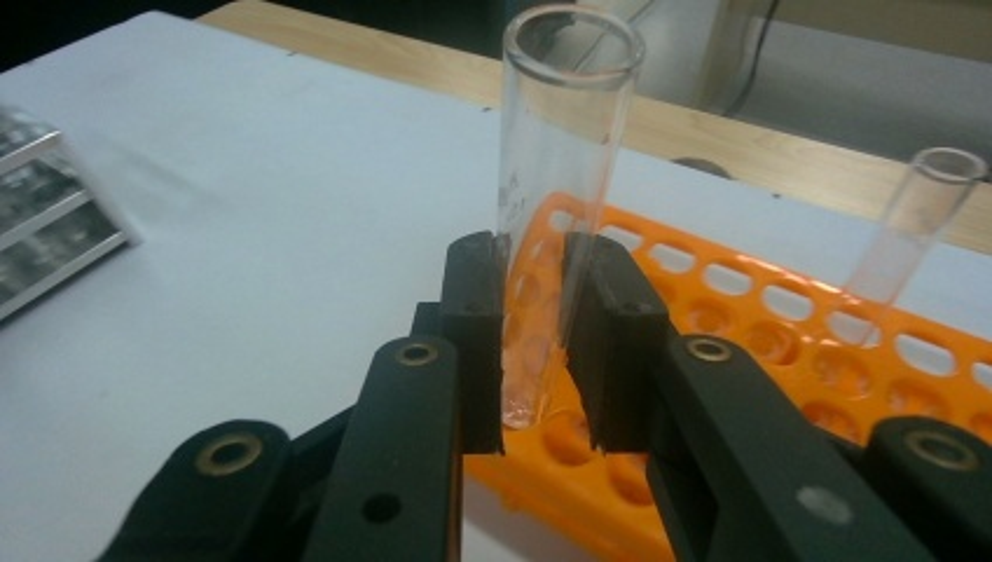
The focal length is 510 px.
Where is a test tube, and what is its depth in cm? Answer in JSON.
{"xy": [948, 169], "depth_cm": 13.2}
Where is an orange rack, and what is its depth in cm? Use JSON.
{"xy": [738, 298], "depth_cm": 19.0}
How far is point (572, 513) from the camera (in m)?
0.15
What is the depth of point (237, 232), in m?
0.29
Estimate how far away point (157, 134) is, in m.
0.36
